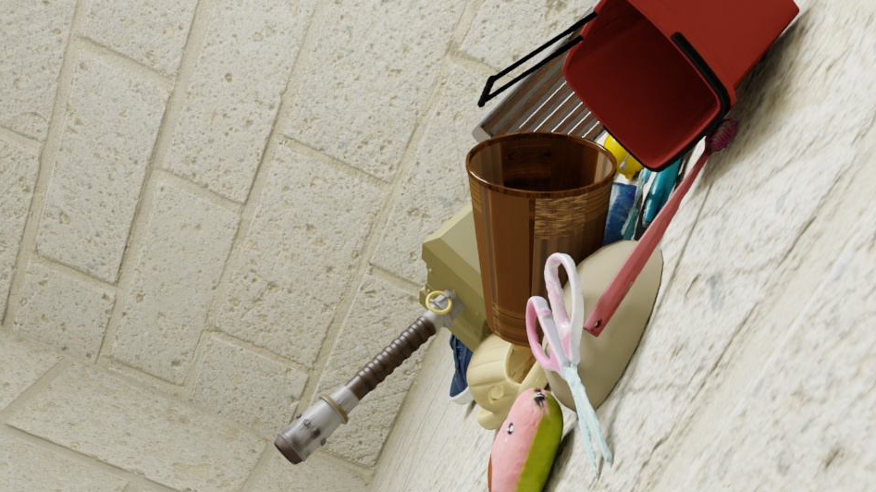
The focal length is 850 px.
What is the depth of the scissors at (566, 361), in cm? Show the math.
Opposite edges: (556, 252), (597, 476)
True span parallel to the image plane ~ 16.4 cm
Span in the image = sqrt((597 - 556)**2 + (476 - 252)**2) = 228 px
Distance from the camera = focal length * true span / span in the image = 850 * 16.4 / 228 = 61.1 cm
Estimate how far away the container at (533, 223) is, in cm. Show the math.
Opposite edges: (526, 132), (526, 346)
True span parallel to the image plane ~ 19.7 cm
Span in the image = 346 - 132 = 214 px
Distance from the camera = focal length * true span / span in the image = 850 * 19.7 / 214 = 78.2 cm
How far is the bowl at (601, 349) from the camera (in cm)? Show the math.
Opposite edges: (617, 241), (595, 407)
True span parallel to the image plane ~ 13.8 cm
Span in the image = sqrt((617 - 595)**2 + (407 - 241)**2) = 167 px
Distance from the camera = focal length * true span / span in the image = 850 * 13.8 / 167 = 70.2 cm
